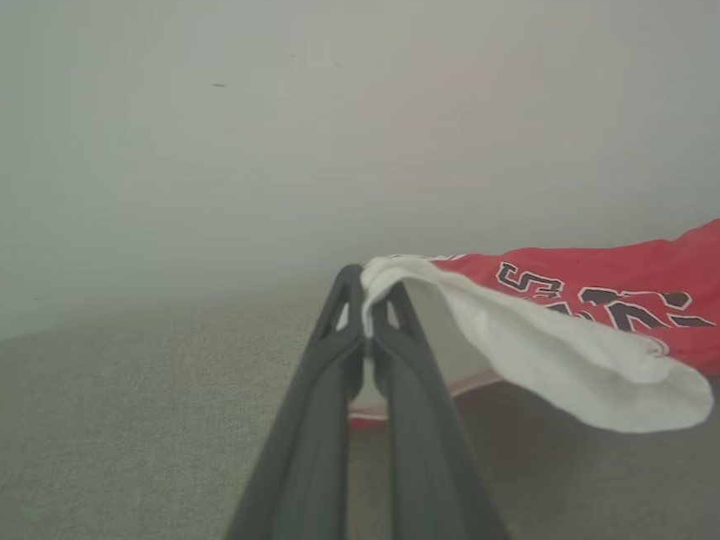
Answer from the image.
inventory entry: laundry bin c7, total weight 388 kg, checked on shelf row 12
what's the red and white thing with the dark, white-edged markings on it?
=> it looks like a sports jersey.
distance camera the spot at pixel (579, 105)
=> 44.8 cm.
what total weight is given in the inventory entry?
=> the total weight given is 388 kg.
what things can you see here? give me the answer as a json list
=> ["red and white jersey", "gripper fingers", "grey surface", "pale wall"]
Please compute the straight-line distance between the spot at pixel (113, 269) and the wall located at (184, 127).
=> 21.5 cm.
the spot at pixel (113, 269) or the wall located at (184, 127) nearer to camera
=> The wall located at (184, 127).
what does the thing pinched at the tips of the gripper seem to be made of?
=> it seems to be made of soft fabric.
